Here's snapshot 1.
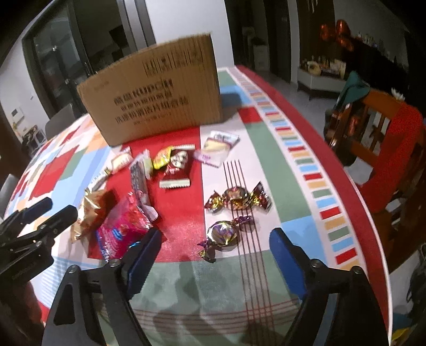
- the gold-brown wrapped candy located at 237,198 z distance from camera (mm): 147
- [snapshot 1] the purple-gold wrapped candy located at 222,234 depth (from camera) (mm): 132
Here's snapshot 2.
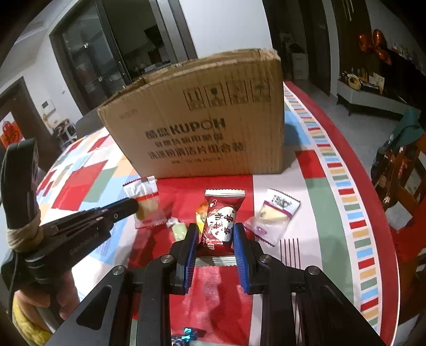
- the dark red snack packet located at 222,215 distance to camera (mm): 120
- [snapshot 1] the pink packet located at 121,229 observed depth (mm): 132
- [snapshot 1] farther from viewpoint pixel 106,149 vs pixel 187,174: pixel 106,149
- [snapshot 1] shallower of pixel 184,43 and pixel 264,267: pixel 264,267
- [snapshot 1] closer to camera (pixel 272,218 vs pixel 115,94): pixel 272,218
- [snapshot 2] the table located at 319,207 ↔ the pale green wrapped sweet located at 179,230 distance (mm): 167
